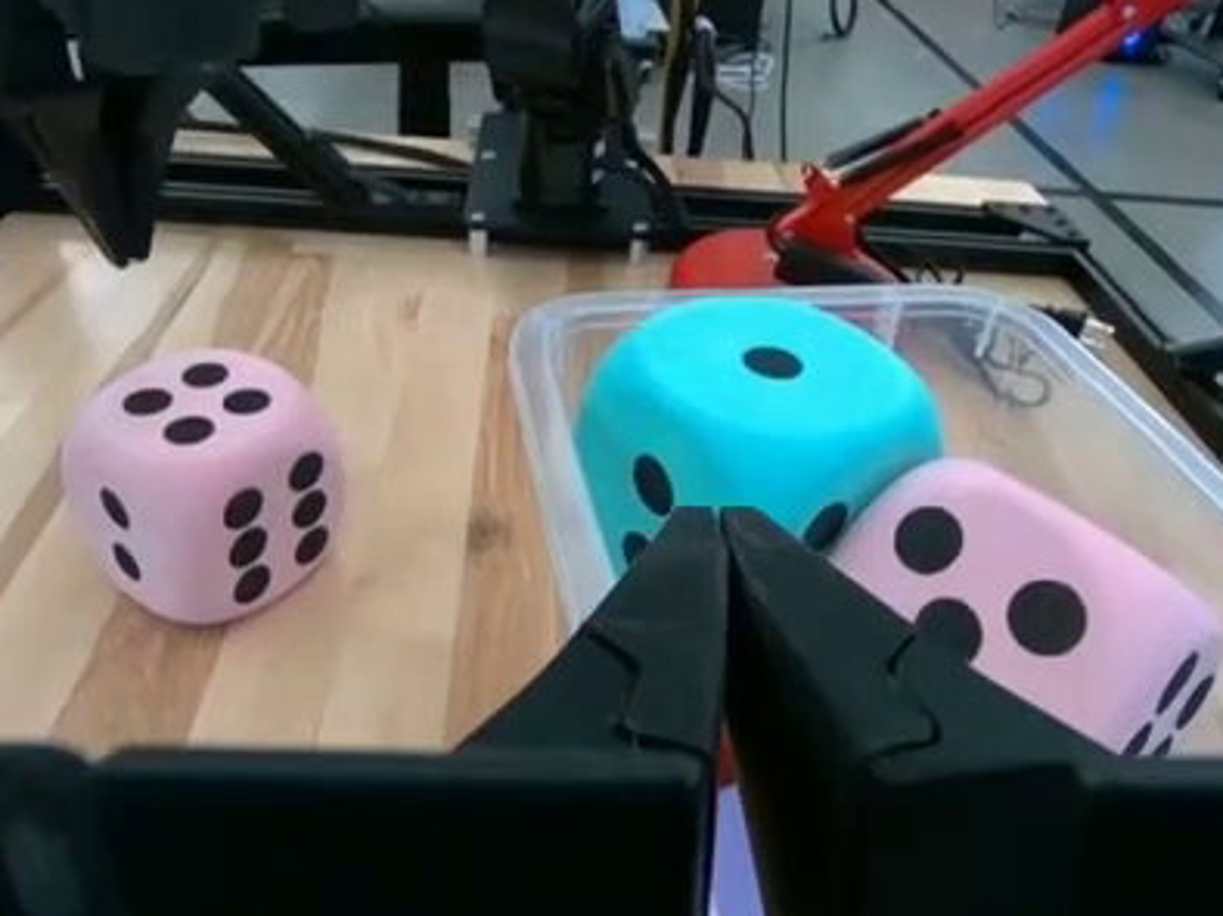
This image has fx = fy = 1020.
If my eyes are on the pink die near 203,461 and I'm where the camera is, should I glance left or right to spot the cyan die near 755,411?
right
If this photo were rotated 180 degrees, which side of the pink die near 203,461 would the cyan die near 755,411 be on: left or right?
left
